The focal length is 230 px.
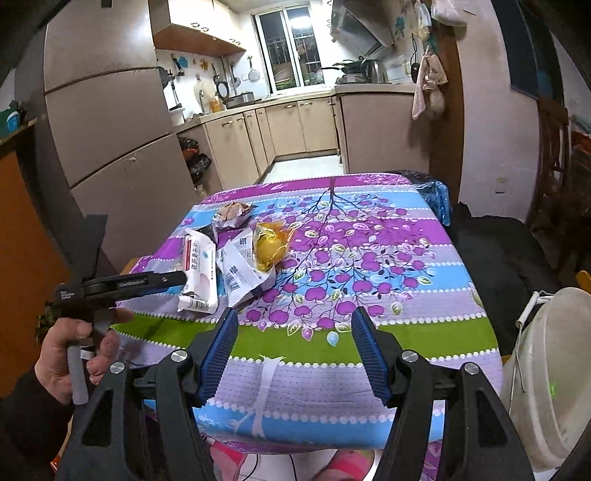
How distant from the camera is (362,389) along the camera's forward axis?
0.580 ft

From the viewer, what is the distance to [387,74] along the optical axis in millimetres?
1076

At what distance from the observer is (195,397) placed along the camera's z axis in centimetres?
6.1

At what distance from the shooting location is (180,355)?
2.92 inches

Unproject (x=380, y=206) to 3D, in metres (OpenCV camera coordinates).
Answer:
(0.168, -0.091, 0.417)

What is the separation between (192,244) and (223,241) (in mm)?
112

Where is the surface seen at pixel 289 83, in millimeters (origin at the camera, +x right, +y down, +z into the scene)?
(-73, -2294, 2451)

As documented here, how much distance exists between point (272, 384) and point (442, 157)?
126.4 centimetres

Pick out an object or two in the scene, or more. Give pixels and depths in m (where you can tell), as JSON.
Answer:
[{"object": "dark chair", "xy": [494, 251]}, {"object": "white box", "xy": [198, 274], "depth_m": 0.291}, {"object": "white bucket", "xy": [547, 377]}, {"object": "blue bag", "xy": [435, 195], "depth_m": 0.802}]

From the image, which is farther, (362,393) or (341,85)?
(341,85)

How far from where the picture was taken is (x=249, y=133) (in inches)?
71.75

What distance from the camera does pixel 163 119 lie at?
718mm

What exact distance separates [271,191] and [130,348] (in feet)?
1.558

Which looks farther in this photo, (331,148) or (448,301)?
(331,148)

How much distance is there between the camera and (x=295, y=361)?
0.213 meters

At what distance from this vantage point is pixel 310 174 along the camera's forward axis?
7.022ft

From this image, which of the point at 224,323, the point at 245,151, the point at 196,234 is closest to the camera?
the point at 224,323

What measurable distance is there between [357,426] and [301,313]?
0.144 metres
